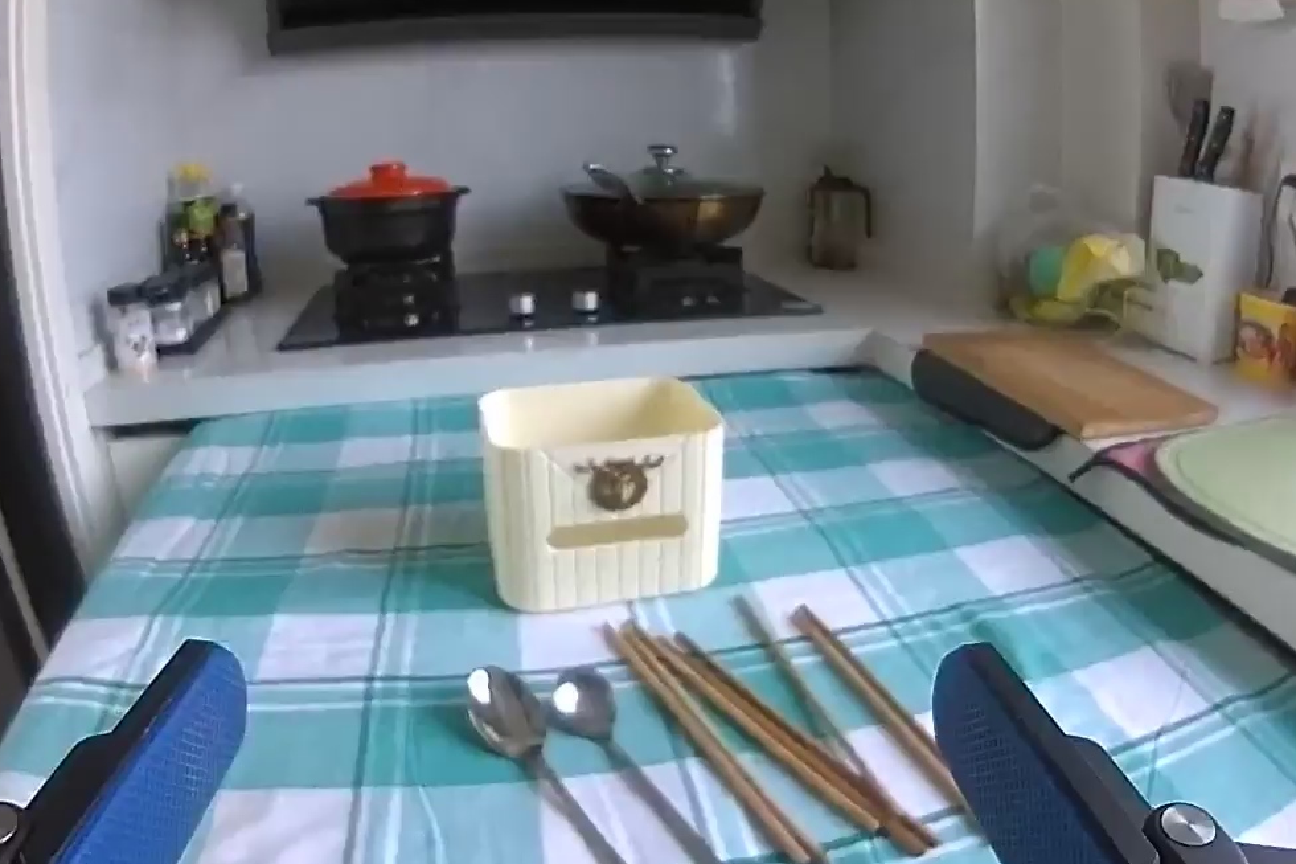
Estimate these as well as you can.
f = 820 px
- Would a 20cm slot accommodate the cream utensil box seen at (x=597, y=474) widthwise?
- yes
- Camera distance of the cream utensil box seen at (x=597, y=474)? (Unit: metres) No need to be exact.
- 0.52m
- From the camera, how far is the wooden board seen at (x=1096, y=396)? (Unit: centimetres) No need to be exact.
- 71cm
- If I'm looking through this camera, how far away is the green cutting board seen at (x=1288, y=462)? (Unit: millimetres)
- 541mm
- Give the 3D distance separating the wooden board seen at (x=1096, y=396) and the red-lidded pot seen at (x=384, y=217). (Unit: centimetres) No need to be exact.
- 92cm
